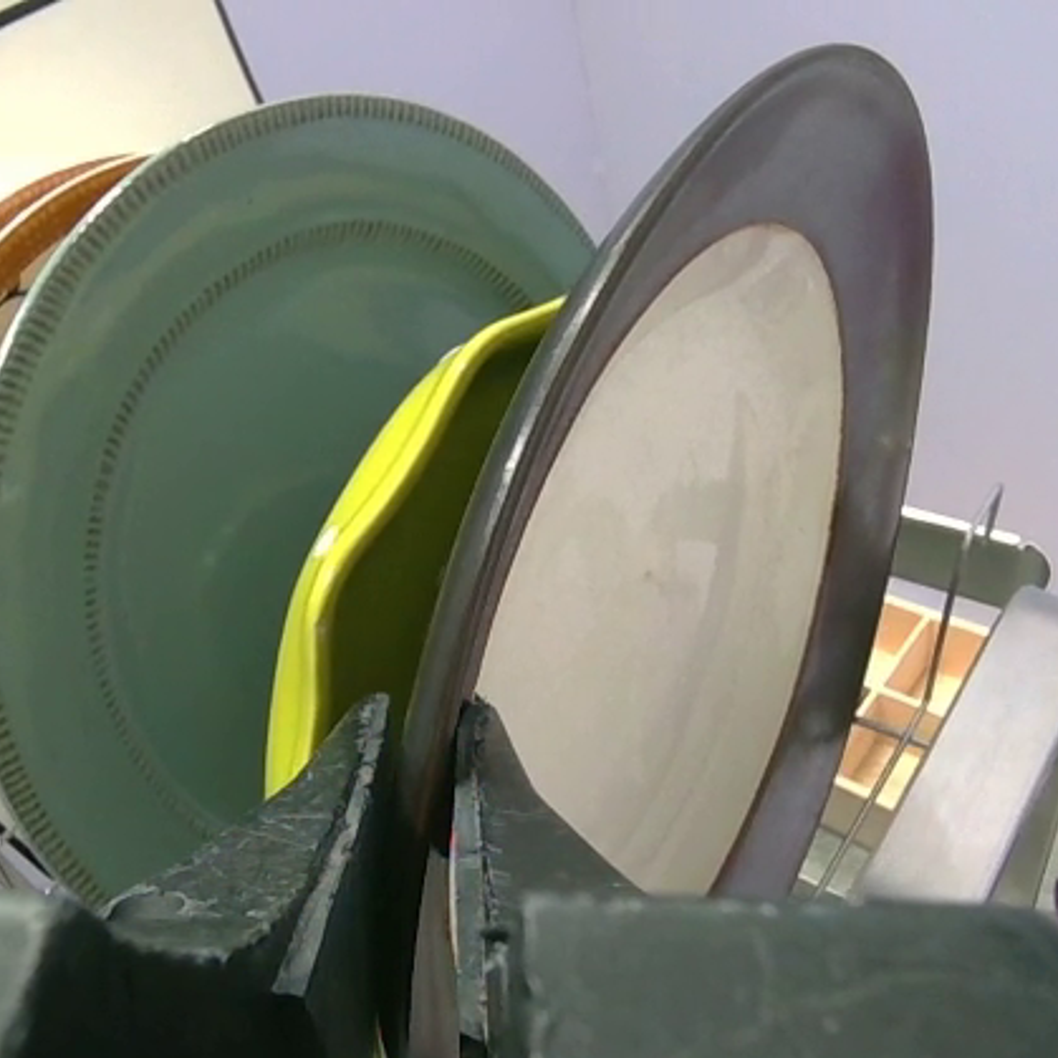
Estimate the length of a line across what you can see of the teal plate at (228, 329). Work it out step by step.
True size ≈ 17.6 cm
Edges: (0, 785), (412, 108)
Apparent size = √((412 − 0)² + (785 − 108)²) = 793 px
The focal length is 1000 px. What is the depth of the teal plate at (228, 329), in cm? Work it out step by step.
Depth = focal length × true size / apparent size = 1000 × 17.6 / 793 = 22.2 cm
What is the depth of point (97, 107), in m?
0.29
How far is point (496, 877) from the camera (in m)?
0.08
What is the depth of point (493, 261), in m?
0.27
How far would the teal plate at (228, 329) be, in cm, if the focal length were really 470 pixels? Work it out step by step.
Depth = focal length × true size / apparent size = 470 × 17.6 / 793 = 10.4 cm
